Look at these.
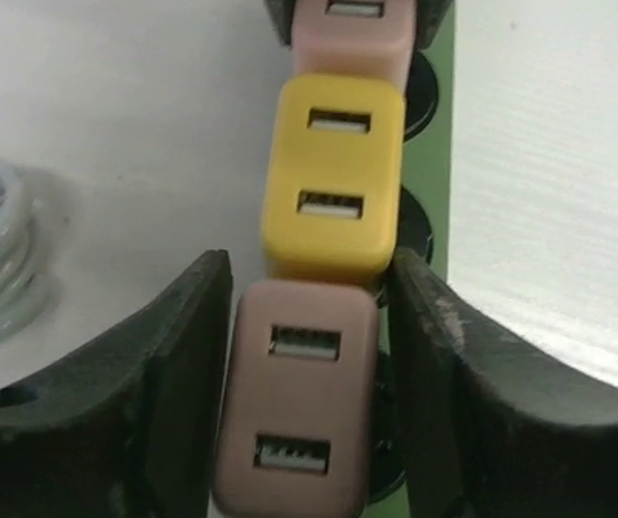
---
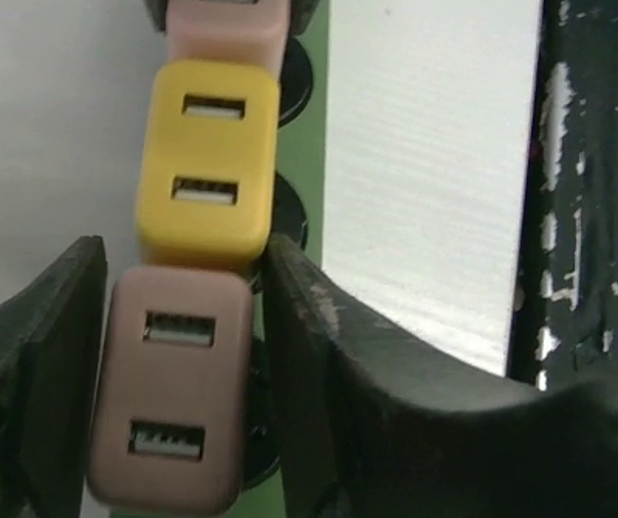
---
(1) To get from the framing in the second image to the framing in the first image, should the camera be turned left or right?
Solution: left
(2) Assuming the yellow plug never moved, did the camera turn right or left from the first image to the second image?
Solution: right
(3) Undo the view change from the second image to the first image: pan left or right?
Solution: right
